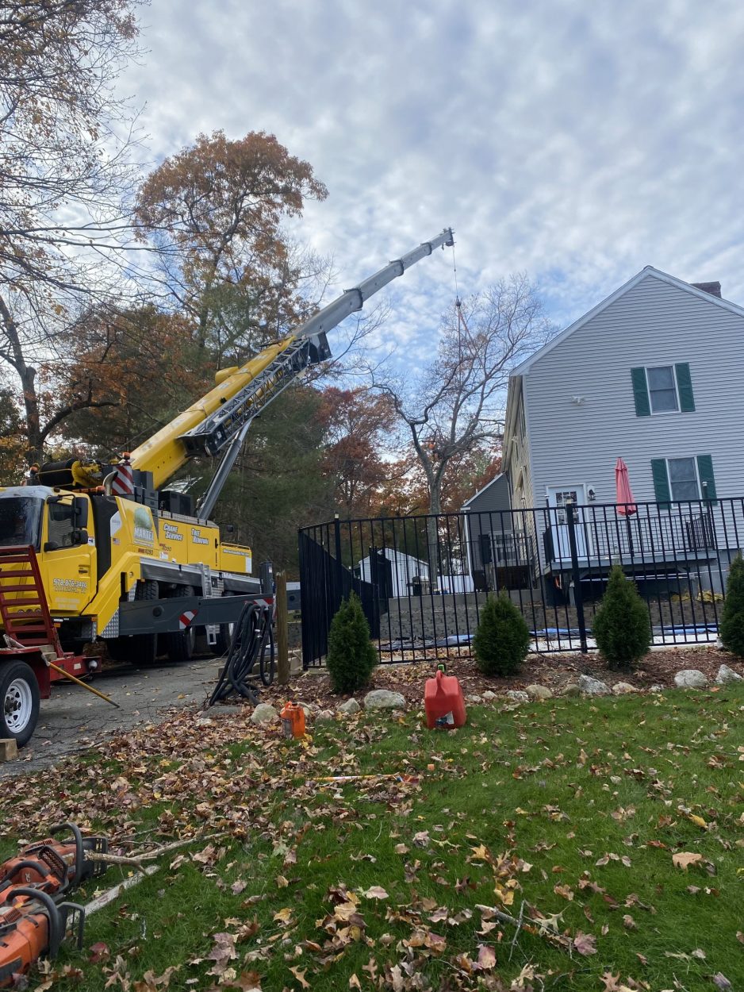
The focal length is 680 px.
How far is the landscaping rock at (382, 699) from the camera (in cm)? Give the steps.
Edge pixels: (363, 699), (405, 699)
True span ≈ 38.5 cm
Apparent span = 405 - 363 = 42 px
Distance = focal length × true span / apparent span = 680 × 38.5 / 42 = 623.3 cm
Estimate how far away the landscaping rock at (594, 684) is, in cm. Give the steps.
Edge pixels: (578, 680), (610, 693)
True span ≈ 32.5 cm
Apparent span = √((610 - 578)² + (693 - 680)²) = 35 px
Distance = focal length × true span / apparent span = 680 × 32.5 / 35 = 631.4 cm
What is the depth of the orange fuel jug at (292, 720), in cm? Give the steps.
Edge pixels: (290, 701), (295, 739)
True span ≈ 31.5 cm
Apparent span = √((295 - 290)² + (739 - 701)²) = 38 px
Distance = focal length × true span / apparent span = 680 × 31.5 / 38 = 563.7 cm
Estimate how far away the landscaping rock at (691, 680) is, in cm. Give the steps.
Edge pixels: (673, 679), (708, 679)
True span ≈ 33.1 cm
Apparent span = 708 - 673 = 35 px
Distance = focal length × true span / apparent span = 680 × 33.1 / 35 = 643.1 cm
